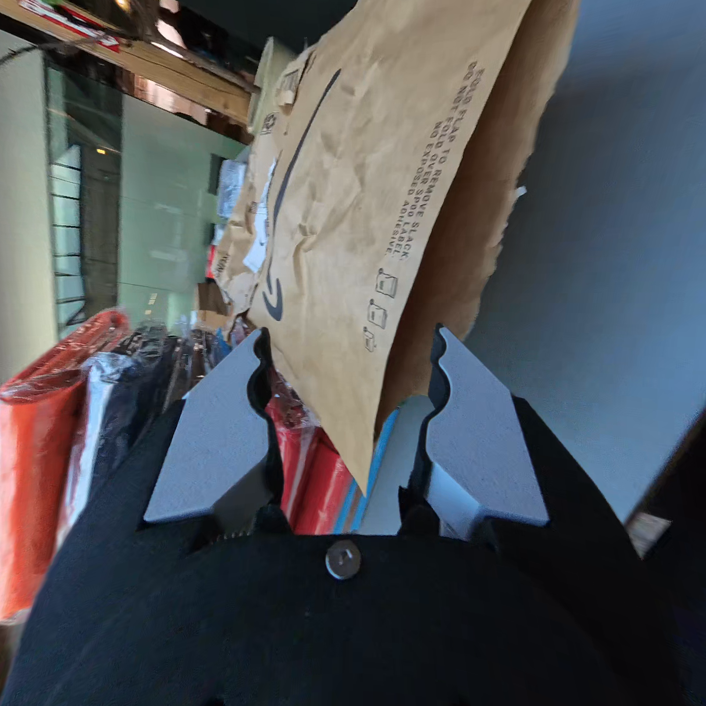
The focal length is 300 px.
[request] quick q: the surface at column 384, row 282 under 8.9 cm from the cam?
[reply] Nope.
[request] quick q: the surface at column 342, row 249 under 53 cm from the cam?
[reply] Yep.
[request] quick q: the surface at column 63, row 323 under 150 cm from the cam?
[reply] Nope.
